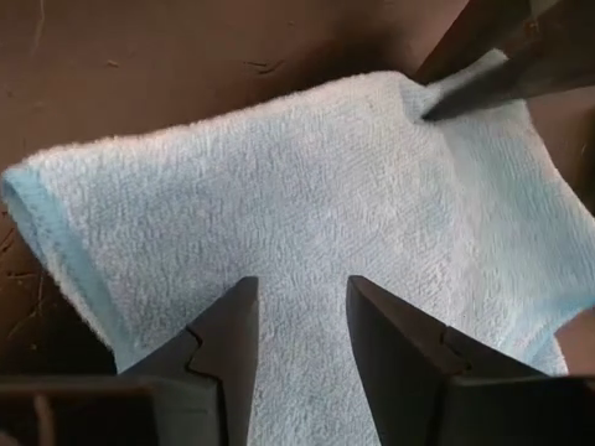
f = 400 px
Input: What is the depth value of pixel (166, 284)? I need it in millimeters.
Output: 116 millimeters.
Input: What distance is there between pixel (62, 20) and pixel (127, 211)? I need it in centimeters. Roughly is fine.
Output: 6 centimeters.
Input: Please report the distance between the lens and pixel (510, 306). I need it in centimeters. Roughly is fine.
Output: 19 centimeters.
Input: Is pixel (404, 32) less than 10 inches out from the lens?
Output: Yes.
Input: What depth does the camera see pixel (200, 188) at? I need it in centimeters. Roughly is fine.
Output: 12 centimeters.
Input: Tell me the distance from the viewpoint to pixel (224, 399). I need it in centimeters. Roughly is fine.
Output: 6 centimeters.
